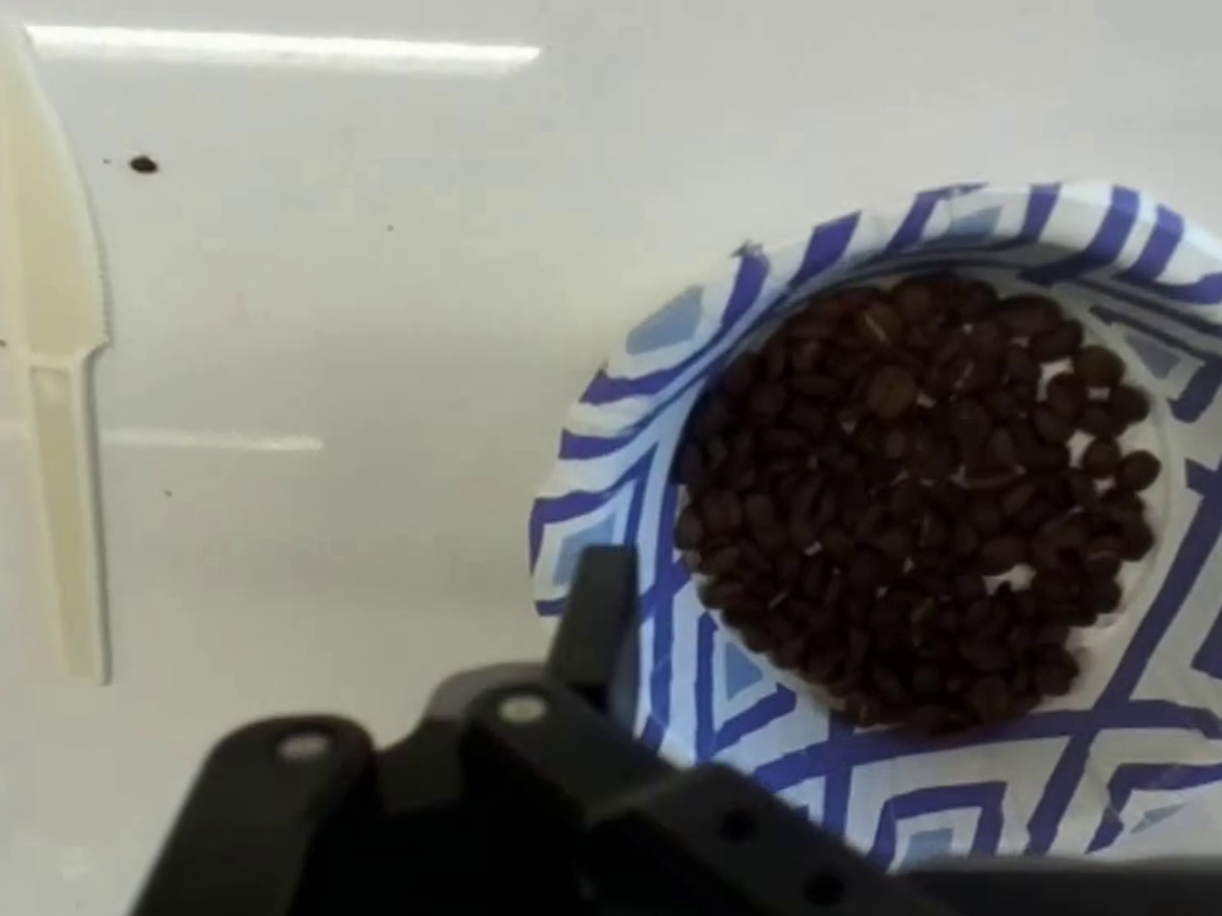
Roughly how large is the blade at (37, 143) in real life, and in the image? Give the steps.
Physical size ~ 6.4 cm
Edges: (20, 27), (70, 355)
Size in the image = sqrt((70 - 20)**2 + (355 - 27)**2) = 332 px
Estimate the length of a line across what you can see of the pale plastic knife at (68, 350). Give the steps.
Physical size ~ 1.8 cm
Edges: (18, 357), (104, 346)
Size in the image = sqrt((104 - 18)**2 + (357 - 346)**2) = 87 px
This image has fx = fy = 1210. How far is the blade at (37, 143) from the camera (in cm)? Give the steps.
Depth = focal length * physical size / size in the image = 1210 * 6.4 / 332 = 23.3 cm
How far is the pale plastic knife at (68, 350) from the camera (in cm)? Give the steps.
Depth = focal length * physical size / size in the image = 1210 * 1.8 / 87 = 25.0 cm
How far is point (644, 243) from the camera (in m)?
0.235
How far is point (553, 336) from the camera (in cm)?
24.4
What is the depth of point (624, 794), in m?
0.096
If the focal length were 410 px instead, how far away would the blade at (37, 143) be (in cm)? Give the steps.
Depth = focal length * physical size / size in the image = 410 * 6.4 / 332 = 7.9 cm
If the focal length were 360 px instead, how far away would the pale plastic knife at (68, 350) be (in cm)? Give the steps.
Depth = focal length * physical size / size in the image = 360 * 1.8 / 87 = 7.4 cm
